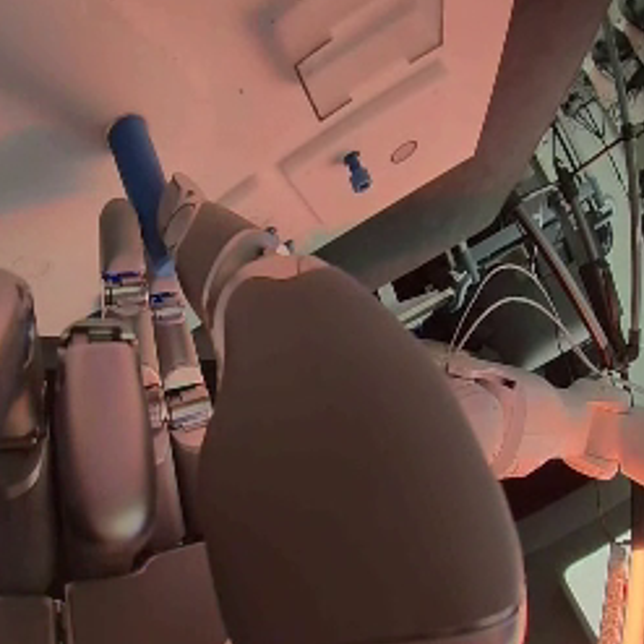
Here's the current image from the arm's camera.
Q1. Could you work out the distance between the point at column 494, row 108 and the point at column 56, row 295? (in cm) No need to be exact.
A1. 36

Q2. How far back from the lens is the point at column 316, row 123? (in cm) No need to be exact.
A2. 19

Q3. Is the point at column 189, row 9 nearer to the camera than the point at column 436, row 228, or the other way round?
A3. point at column 189, row 9

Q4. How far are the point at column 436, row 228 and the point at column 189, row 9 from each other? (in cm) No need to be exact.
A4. 48

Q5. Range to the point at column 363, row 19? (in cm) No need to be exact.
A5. 12

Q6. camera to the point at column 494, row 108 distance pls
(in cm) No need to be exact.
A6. 27

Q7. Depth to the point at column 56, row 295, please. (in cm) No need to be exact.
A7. 19

